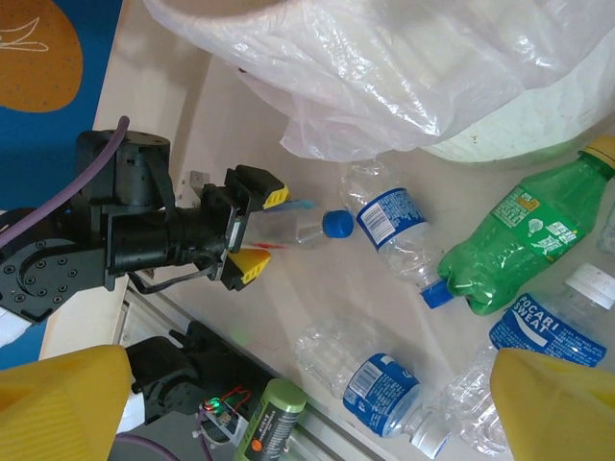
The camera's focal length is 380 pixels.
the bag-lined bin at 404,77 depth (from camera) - 12.1 cm
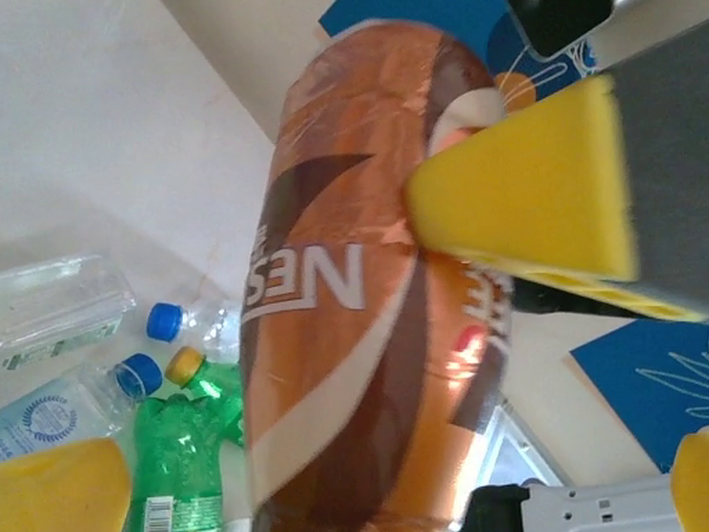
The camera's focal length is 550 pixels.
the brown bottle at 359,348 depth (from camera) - 10.1 cm
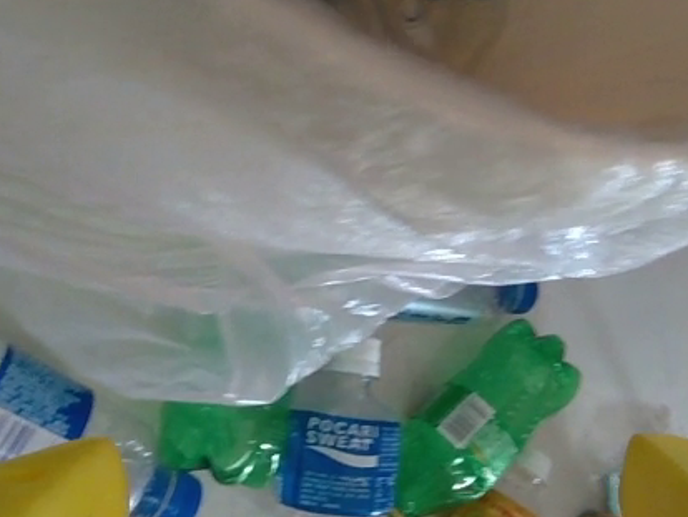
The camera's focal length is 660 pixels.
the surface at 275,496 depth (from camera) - 36.2 cm
